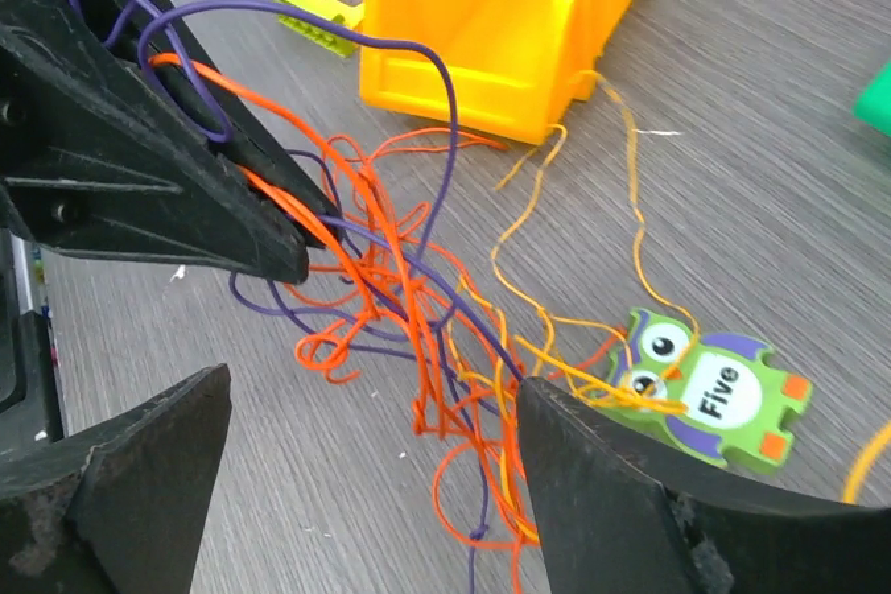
- Must the jaws be moved left so they line up with the owl block near x=742, y=396?
- No.
- Which way is the yellow bin near x=516, y=46 from the fingertips, left or right, and how far, in centimeters? Roughly is fine.
- Right by 9 cm.
- From the tips of the fingers, how far forward along the approach axis is the owl block near x=742, y=396, in centimeters? Roughly is fine.
- Roughly 3 cm.
